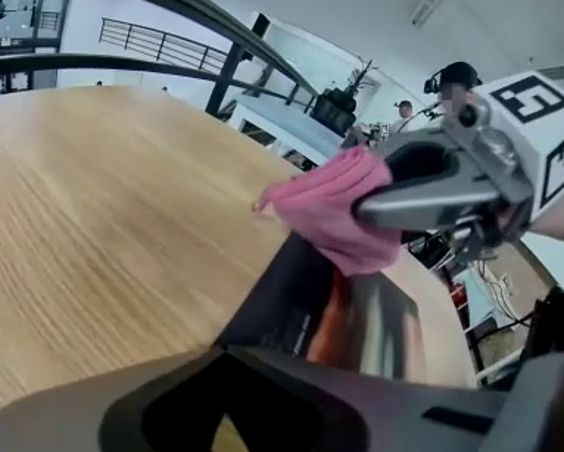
1. am i right that point 218,64 is further from camera than point 37,97
Yes.
2. How far is point 298,59 from where the picture was taken, in mm?
4630 mm.
3. how far away is point 323,337 from the camera in this shot
(Unit: mm)
154 mm.
4. So how far away from us is point 147,346 in this picture, in mm?
84 mm.
5. Distance from point 40,227 to point 298,59, in mm?
5990 mm.
6. What's the distance between point 323,337 and point 383,97, in mm?
5558 mm.
7. Compute the depth of point 40,227 in camera coordinates. (Unit: mm)
82 mm.
8. How far would I have to move to get from point 147,346 to point 37,97 in a straight line, in mm?
351 mm.
